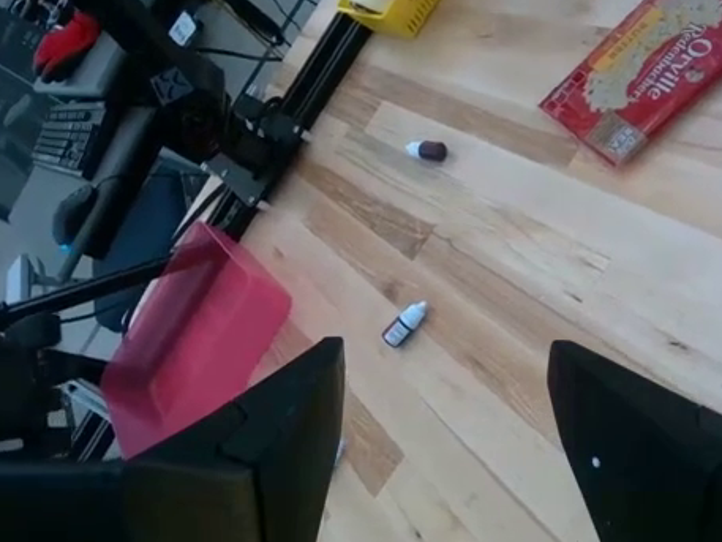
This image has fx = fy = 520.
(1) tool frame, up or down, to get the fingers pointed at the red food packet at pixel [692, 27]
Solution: Up
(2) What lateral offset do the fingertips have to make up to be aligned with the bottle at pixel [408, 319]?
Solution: Left 0.2 inches
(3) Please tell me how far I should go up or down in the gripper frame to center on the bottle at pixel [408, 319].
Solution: Down 5.5 inches
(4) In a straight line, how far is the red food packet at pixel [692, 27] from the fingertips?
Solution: 15.5 inches
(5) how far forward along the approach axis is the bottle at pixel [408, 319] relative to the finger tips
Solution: 12.2 inches
